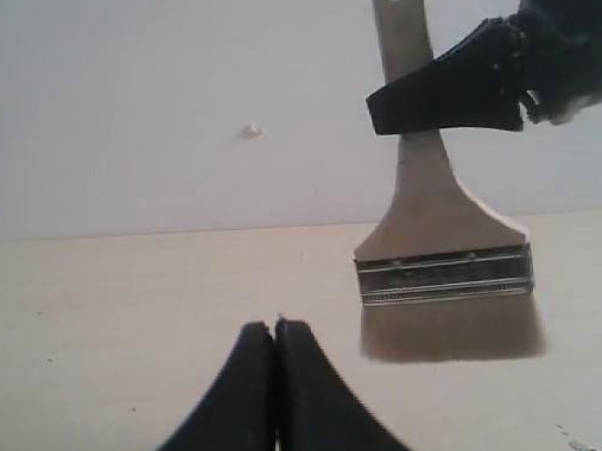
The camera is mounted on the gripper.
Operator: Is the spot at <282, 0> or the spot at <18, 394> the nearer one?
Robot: Of the spot at <282, 0> and the spot at <18, 394>, the one in front from the camera's view is the spot at <18, 394>.
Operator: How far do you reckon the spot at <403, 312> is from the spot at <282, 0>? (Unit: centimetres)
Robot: As the crow flies, the spot at <403, 312> to the spot at <282, 0> is 45.9 cm.
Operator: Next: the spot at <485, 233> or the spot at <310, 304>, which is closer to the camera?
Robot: Between the spot at <485, 233> and the spot at <310, 304>, the lens is nearest to the spot at <485, 233>.
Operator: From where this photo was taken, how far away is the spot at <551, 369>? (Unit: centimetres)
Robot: The spot at <551, 369> is at a depth of 49.9 cm.
